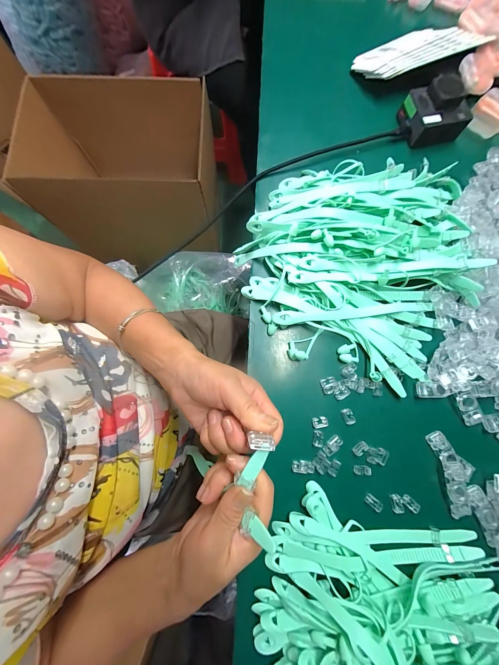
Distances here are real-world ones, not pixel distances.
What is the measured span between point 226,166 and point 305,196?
100.9 cm

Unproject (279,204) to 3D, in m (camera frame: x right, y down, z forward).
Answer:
(0.042, -0.179, 0.333)

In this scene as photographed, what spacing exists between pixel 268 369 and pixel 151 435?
6.42 inches

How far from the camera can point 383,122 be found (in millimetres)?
379

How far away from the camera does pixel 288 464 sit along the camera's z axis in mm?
281

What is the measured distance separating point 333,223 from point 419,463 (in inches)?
12.14

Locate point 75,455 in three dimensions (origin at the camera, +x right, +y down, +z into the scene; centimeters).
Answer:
(-14.4, 10.2, 19.8)

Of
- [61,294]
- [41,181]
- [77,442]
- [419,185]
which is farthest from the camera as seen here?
[41,181]

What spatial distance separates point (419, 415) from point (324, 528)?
6.80 inches

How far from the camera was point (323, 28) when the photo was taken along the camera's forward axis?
0.404m

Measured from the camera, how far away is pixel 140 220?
722 millimetres

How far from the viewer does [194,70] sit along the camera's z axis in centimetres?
66.9

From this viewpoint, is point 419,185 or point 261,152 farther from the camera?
point 261,152

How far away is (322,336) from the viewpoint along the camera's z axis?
1.017 ft

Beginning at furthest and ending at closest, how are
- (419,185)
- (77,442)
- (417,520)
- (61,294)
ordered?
(419,185) > (417,520) > (61,294) > (77,442)

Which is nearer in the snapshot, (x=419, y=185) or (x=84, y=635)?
(x=84, y=635)

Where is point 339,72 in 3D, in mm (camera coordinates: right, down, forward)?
(148, -428, 392)

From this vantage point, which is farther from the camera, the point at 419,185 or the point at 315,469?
the point at 419,185

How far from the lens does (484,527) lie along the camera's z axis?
26.6cm

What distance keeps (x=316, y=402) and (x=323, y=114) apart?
0.433 meters

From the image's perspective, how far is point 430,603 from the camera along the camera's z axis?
0.779 feet

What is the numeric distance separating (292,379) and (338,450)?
0.095m

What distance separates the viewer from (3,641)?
0.140 m
